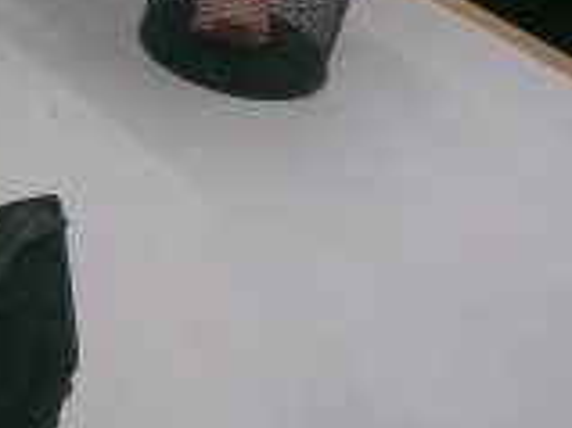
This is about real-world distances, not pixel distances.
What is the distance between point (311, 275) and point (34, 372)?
0.159 meters

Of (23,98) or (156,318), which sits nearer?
(156,318)

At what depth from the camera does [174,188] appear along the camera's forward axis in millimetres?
255

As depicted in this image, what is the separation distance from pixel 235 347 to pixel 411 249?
3.18 inches

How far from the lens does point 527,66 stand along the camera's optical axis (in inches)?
16.94

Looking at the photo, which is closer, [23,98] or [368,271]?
[368,271]

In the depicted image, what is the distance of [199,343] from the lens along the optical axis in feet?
0.672

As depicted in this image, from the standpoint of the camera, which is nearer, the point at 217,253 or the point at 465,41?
the point at 217,253

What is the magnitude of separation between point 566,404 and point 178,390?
0.360ft

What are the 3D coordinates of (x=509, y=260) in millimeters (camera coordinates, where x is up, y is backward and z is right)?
(-16, -271, 79)

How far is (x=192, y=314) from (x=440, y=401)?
7.0 centimetres

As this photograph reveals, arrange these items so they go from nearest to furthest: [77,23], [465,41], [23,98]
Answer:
1. [23,98]
2. [77,23]
3. [465,41]

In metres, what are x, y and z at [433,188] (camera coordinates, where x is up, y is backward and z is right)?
(0.010, -0.297, 0.057)

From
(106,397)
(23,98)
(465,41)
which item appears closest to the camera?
(106,397)

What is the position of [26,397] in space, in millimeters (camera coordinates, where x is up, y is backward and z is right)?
(-18, -80, -25)

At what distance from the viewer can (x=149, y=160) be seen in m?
0.264

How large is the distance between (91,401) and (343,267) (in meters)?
0.090

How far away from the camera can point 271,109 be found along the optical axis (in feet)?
1.031

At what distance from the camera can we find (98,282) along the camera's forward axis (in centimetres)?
21.4

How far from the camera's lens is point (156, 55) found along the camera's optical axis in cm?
32.0

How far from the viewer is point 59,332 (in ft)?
0.281

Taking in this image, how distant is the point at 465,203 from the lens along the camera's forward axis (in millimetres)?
295

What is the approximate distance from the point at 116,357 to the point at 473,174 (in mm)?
174
